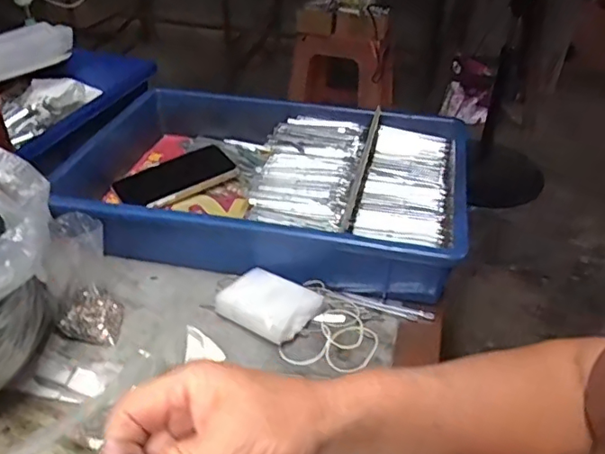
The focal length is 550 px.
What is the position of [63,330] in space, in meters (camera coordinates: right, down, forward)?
(-0.213, 0.092, 0.492)

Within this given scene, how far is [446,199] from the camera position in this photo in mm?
582

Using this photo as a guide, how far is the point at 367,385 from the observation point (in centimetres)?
29.2

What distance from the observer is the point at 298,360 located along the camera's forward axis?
1.563 ft

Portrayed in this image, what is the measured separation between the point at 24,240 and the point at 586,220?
1.605m

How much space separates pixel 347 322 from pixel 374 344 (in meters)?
0.034

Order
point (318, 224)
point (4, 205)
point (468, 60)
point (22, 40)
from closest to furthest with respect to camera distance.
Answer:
point (4, 205)
point (318, 224)
point (22, 40)
point (468, 60)

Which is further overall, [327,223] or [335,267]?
[327,223]

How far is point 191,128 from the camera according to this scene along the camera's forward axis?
768 mm

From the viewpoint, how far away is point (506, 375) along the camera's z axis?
332 millimetres

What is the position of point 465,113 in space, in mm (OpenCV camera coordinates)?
(604, -421, 2036)

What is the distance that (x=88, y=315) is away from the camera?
1.629 feet

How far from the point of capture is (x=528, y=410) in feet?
1.044

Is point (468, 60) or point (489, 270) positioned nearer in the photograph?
point (489, 270)

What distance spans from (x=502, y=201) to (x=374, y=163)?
5.634 ft

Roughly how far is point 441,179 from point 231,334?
0.977ft

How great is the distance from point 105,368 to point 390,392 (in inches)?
11.18

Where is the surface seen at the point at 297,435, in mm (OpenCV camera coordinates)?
(-2, 96, 255)

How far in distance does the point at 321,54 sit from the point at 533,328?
98.8 cm

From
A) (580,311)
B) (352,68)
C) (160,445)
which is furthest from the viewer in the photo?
(352,68)

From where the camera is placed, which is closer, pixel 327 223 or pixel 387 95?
pixel 327 223

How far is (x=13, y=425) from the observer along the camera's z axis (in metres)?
0.424

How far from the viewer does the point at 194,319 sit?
1.713ft
